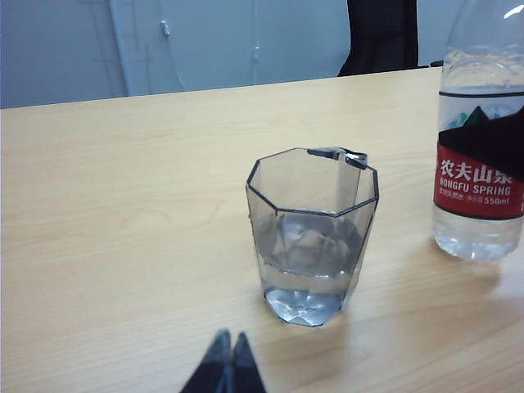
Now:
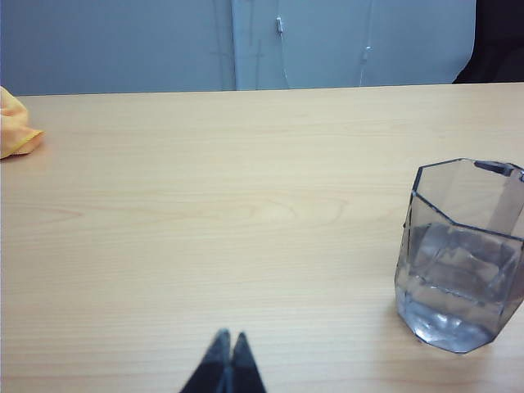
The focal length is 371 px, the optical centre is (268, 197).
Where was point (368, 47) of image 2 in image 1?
[257, 47]
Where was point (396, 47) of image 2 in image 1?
[283, 45]
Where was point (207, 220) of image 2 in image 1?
[73, 239]
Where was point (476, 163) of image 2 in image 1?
[308, 151]
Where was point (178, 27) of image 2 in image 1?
[53, 34]
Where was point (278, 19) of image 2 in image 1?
[163, 22]
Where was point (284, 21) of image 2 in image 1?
[169, 23]
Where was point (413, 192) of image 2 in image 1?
[246, 185]
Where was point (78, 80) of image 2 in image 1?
out of view
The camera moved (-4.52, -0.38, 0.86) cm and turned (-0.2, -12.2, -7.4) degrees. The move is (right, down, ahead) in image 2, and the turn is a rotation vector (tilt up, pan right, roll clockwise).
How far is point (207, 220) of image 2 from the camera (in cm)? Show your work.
Same point in image 1: (73, 239)
Lens distortion: small
Without the rotation = (73, 239) rotated by (0.2, 12.2, 7.4) degrees = (162, 216)
Shift in x = 162 - 207 = -45 px
Pixels from centre = 162 - 268 = -106 px
Depth = (focal length * move right - pixels from centre * move ahead) / shift = (371 * (-4.52) - (-106) * 0.86) / (-45) = (-1676.92 - (-91.16)) / (-45) = -1585.76 / (-45) = 35.2 cm
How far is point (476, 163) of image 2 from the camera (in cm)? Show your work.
Same point in image 1: (308, 151)
Lens distortion: small
Without the rotation = (308, 151) rotated by (0.2, 12.2, 7.4) degrees = (397, 158)
Shift in x = 397 - 476 = -79 px
Pixels from centre = 397 - 268 = 129 px
Depth = (focal length * move right - pixels from centre * move ahead) / shift = (371 * (-4.52) - 129 * 0.86) / (-79) = (-1676.92 - 110.94) / (-79) = -1787.86 / (-79) = 22.6 cm
